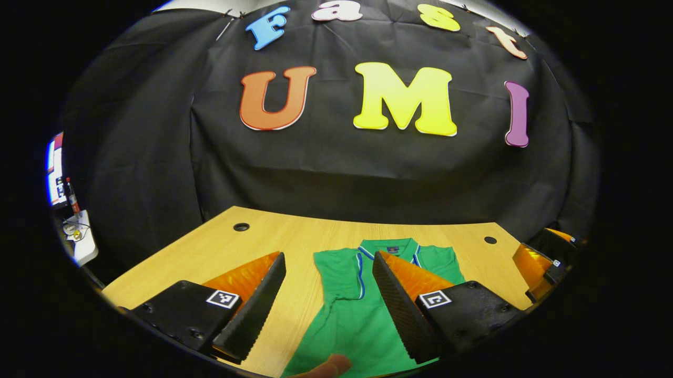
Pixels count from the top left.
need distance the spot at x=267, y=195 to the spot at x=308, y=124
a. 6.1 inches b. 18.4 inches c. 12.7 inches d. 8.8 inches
c. 12.7 inches
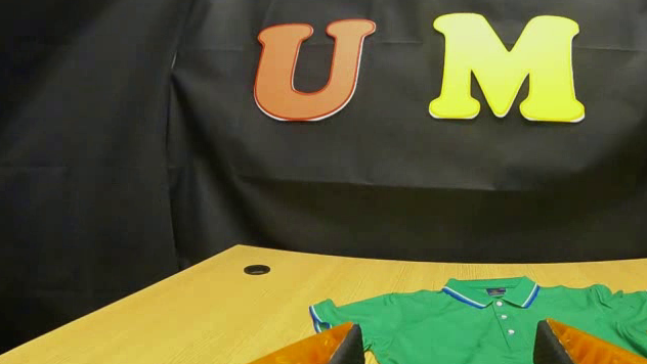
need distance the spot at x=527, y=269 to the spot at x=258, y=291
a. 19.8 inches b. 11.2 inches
a. 19.8 inches
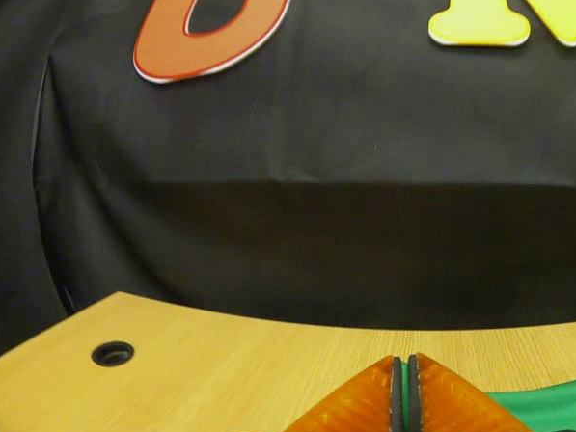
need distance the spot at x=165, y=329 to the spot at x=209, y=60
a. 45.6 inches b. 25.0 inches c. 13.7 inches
c. 13.7 inches
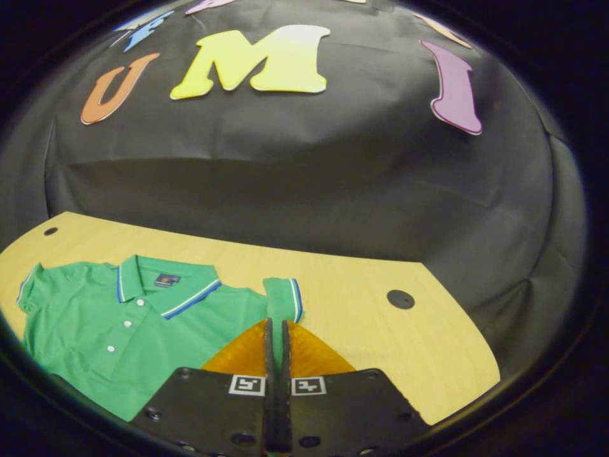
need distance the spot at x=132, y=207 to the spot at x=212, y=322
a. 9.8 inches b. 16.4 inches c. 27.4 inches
b. 16.4 inches
